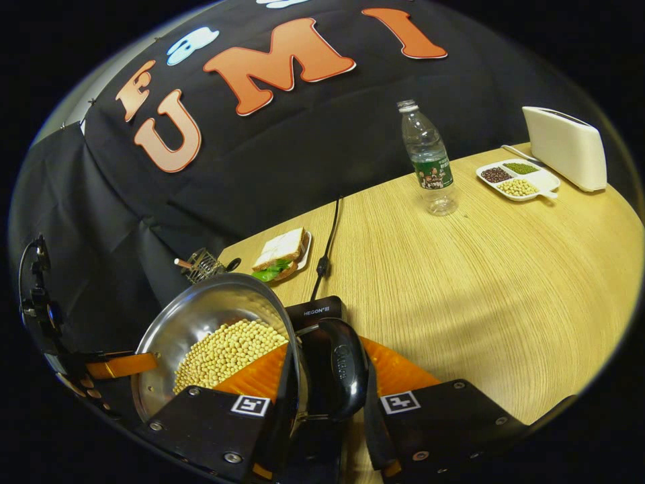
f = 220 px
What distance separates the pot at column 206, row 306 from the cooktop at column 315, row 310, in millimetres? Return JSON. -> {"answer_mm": 143}
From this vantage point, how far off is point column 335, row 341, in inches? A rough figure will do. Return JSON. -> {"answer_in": 4}
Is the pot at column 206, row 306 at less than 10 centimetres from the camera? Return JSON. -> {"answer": false}
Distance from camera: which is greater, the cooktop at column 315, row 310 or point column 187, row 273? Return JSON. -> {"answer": "point column 187, row 273"}
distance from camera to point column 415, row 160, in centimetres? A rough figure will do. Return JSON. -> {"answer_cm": 30}
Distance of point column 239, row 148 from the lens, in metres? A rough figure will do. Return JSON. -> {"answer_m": 0.56}
